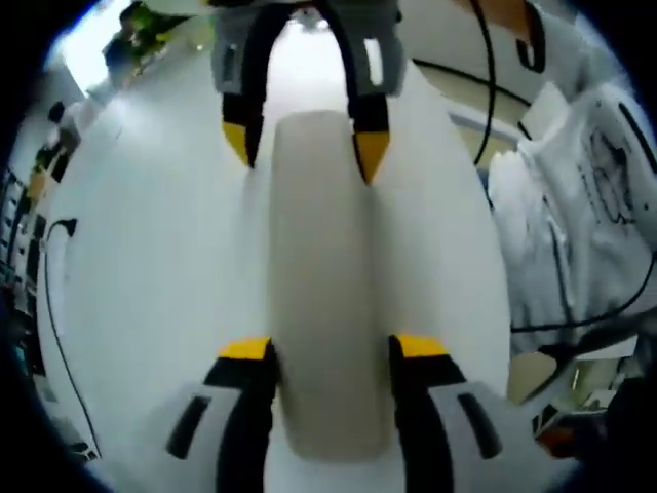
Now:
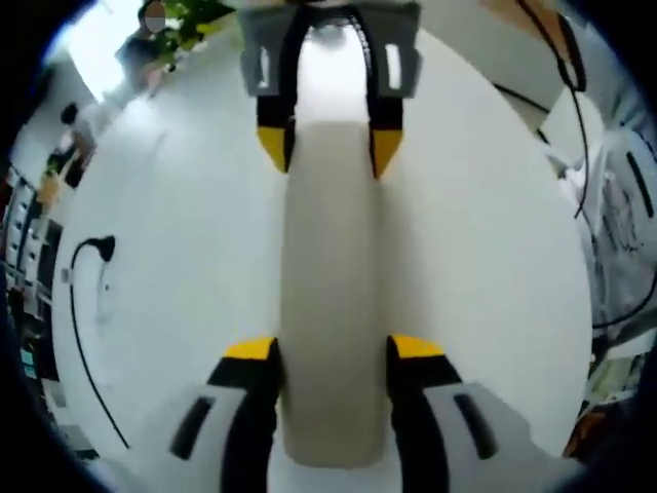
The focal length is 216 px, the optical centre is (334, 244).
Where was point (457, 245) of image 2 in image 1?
[240, 201]
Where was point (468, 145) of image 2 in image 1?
[309, 108]
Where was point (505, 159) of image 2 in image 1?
hidden
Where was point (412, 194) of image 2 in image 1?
[221, 163]
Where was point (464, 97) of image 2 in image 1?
hidden
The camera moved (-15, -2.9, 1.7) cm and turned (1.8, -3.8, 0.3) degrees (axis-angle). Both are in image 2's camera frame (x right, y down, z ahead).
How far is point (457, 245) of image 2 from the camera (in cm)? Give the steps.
In image 1: (240, 201)
Lens distortion: too large to triangulate
Depth by eye: about 13.8 cm
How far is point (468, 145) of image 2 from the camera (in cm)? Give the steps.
In image 1: (309, 108)
Lens distortion: too large to triangulate
Depth by eye: about 17.1 cm
